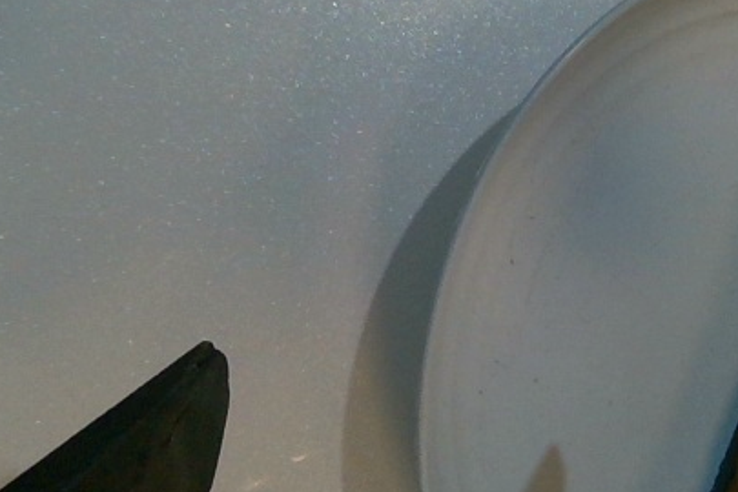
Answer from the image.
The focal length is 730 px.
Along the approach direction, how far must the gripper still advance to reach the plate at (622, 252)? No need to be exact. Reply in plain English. The remaining forward travel before the fingers are even with the plate is 6 cm.
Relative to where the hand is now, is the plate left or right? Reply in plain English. With respect to the fingers, the plate is located on the right.
